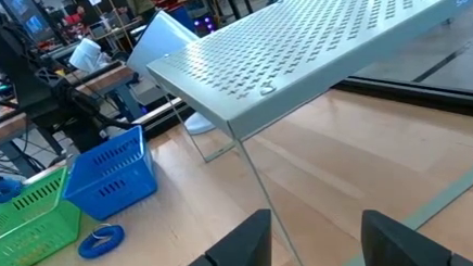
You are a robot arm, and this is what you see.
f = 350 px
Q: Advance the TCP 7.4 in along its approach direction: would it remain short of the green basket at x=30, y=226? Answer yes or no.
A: Yes
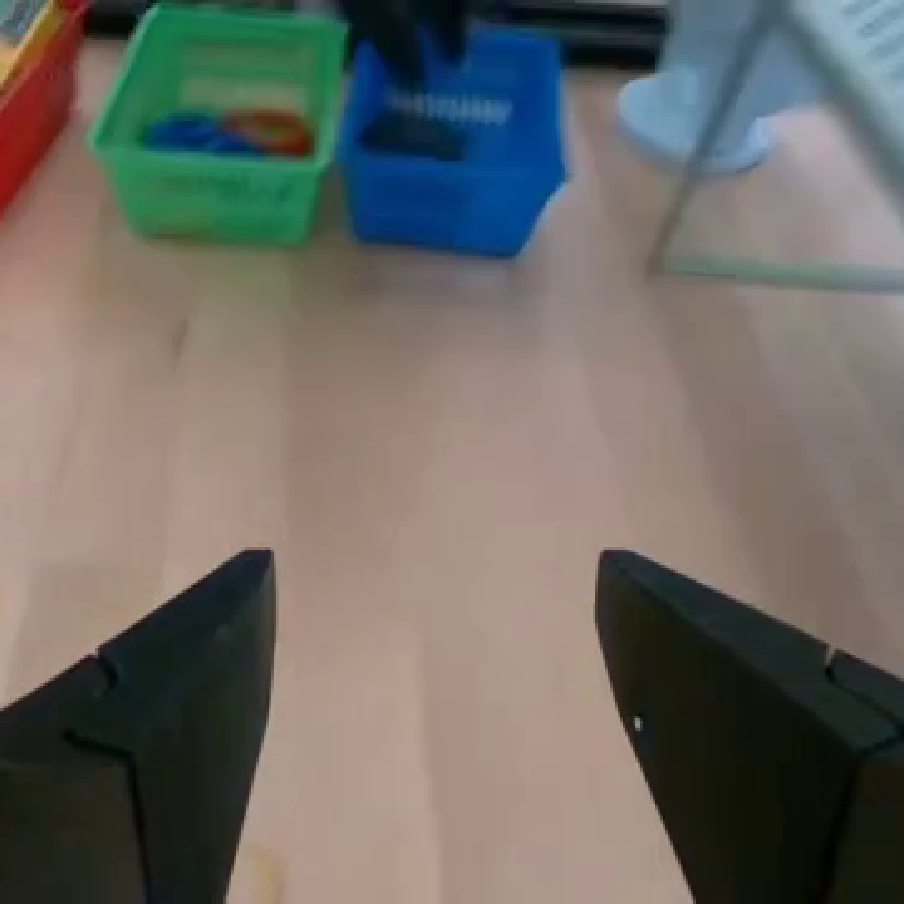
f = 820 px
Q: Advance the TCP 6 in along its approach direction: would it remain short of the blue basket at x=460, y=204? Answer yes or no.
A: Yes
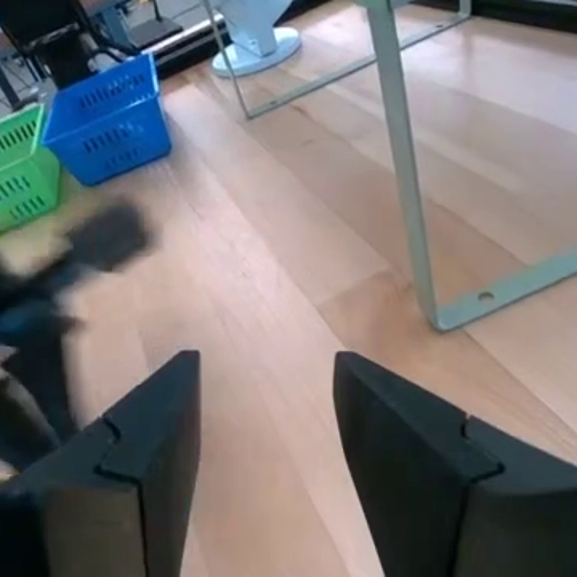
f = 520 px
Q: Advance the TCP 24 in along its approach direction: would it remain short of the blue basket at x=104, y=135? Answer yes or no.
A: No
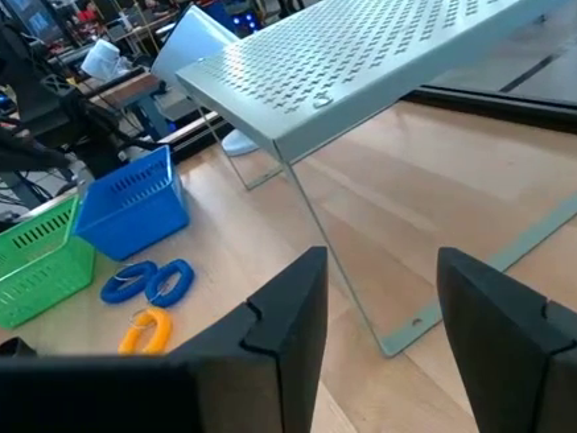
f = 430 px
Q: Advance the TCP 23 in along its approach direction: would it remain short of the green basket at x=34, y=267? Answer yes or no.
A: No
